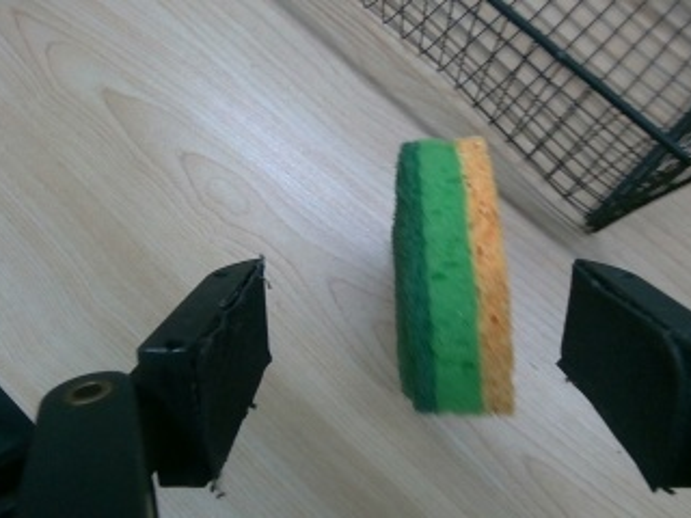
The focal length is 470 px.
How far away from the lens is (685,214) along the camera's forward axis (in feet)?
0.72

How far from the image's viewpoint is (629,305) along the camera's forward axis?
3.01 inches

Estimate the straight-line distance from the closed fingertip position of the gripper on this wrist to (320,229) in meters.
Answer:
0.12

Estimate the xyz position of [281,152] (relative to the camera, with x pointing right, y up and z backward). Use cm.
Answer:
(-3.2, 5.4, -23.9)

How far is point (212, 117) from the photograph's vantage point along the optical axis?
246 mm

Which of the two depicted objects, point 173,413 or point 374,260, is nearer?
point 173,413

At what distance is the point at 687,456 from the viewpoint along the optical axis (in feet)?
0.21

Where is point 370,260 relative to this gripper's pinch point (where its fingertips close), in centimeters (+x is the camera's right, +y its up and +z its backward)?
(-0.4, 0.6, -11.4)

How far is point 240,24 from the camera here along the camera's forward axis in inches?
10.08

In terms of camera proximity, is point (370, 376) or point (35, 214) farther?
point (35, 214)

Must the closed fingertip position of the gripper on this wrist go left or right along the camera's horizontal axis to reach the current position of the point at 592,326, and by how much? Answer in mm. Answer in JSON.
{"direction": "right", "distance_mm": 31}

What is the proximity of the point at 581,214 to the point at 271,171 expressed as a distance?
0.15m

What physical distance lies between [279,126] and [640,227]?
0.19 metres

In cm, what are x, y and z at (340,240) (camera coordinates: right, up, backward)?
(-0.2, 0.9, -22.8)

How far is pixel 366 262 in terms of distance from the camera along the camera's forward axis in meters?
0.23

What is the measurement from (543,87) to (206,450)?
237 mm

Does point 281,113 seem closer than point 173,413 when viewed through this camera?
No

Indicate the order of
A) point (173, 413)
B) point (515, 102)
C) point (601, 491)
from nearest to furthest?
1. point (173, 413)
2. point (601, 491)
3. point (515, 102)

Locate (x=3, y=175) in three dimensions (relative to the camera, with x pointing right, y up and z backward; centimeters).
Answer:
(-17.1, 4.2, -24.5)

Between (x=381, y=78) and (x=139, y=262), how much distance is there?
0.499 ft

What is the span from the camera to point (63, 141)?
24.8 centimetres

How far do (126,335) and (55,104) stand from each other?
0.419 ft

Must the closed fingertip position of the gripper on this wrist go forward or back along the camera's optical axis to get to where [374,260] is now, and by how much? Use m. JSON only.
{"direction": "forward", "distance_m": 0.114}

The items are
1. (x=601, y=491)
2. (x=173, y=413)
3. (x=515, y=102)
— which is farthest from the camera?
(x=515, y=102)

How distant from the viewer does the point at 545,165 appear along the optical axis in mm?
228

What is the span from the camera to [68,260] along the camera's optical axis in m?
0.24

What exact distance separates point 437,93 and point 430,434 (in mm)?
168
